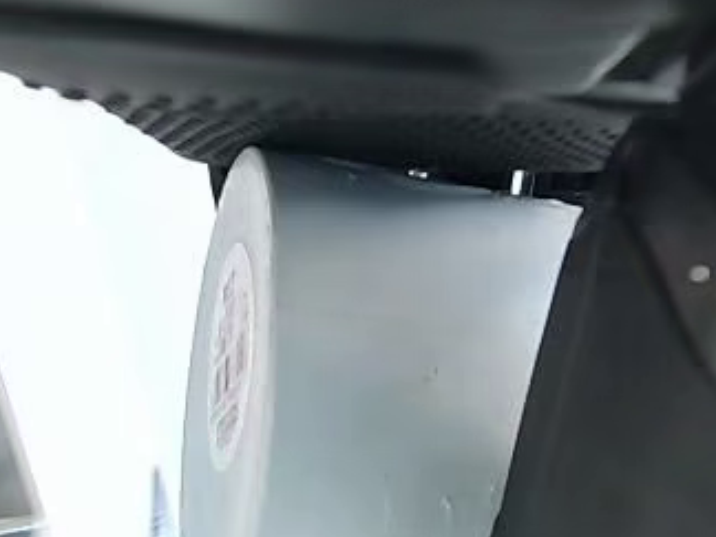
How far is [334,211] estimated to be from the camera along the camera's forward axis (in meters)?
0.079

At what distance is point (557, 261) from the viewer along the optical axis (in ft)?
0.268

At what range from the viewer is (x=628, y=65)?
5.1 cm

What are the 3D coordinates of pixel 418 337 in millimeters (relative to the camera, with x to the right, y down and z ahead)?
(7, 8, 75)

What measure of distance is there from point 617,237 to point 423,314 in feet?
0.089

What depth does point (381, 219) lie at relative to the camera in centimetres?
8.0

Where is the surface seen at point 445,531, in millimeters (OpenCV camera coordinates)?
(10, 30, 71)

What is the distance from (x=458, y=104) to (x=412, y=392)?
3.1cm

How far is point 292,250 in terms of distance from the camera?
76mm

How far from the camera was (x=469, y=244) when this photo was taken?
3.19 inches

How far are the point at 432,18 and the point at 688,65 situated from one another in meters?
0.020

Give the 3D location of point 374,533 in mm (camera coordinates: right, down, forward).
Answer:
(2, 30, 71)

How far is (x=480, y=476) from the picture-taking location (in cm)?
7.2

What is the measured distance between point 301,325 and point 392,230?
0.016 metres

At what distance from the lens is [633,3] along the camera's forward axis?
0.152ft

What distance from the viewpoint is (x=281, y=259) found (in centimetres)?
7.5

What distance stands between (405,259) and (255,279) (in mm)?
18
